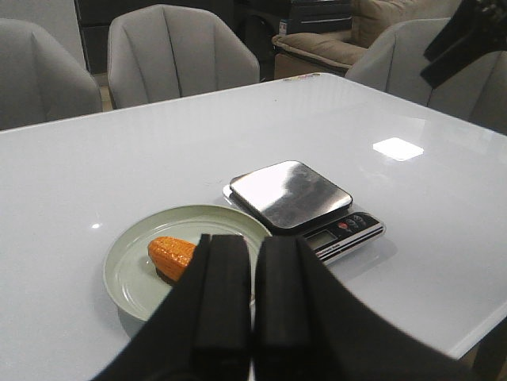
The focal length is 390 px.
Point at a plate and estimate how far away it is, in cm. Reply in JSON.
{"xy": [131, 275], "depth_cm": 44.2}
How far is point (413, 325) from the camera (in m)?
0.411
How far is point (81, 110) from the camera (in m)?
1.032
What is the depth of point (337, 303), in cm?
7.9
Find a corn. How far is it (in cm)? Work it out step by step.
Pixel: (170, 252)
Endpoints: (161, 277), (175, 237)
Apparent size = √((175 - 161)² + (277 - 237)²) = 42 px
Actual size ≈ 4.8 cm
Depth = focal length × actual size / apparent size = 390 × 4.8 / 42 = 44.6 cm
